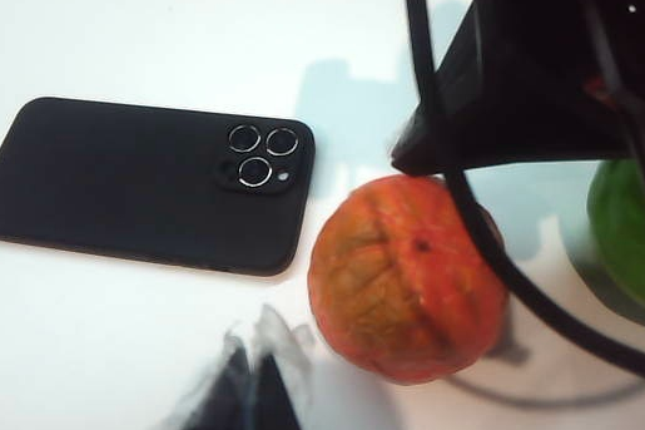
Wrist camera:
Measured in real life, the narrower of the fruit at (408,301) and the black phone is the fruit.
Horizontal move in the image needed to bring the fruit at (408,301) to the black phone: left.
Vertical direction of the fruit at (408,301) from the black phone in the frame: down
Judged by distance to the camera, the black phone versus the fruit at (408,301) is farther.
